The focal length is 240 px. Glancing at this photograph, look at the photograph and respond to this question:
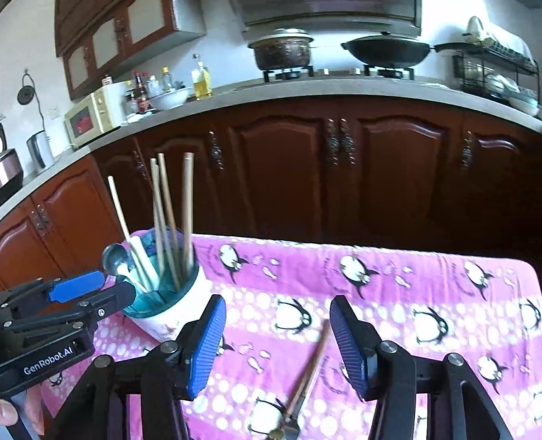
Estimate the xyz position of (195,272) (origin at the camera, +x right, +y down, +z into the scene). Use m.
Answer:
(-0.083, 0.057, 0.250)

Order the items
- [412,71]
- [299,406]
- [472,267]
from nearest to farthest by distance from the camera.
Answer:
[299,406] < [472,267] < [412,71]

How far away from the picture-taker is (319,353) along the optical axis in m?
0.253

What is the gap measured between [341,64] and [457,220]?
2.866 feet

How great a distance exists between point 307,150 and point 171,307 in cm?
62.9

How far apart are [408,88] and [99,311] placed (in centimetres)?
75.0

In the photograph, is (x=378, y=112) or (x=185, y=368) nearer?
(x=185, y=368)

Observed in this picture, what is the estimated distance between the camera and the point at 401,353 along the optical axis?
66 millimetres

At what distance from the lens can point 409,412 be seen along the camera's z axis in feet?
0.135

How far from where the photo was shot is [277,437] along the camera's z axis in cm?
17.0

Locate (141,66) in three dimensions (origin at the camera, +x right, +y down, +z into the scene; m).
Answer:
(-0.859, -1.050, 1.174)

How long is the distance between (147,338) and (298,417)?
0.826ft

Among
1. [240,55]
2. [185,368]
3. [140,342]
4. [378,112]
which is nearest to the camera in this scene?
[185,368]

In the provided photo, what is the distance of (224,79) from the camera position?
115.2 cm

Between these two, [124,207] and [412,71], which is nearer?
[412,71]

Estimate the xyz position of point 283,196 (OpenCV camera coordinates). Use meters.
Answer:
(0.043, -0.083, 0.841)

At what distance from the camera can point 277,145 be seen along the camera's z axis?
0.738 m

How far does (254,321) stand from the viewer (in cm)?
31.2

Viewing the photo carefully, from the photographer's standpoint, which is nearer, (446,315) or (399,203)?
(446,315)

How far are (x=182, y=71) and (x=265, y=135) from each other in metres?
0.922

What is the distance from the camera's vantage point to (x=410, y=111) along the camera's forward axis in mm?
550

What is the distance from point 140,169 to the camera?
940 mm

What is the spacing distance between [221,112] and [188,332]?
75.7cm
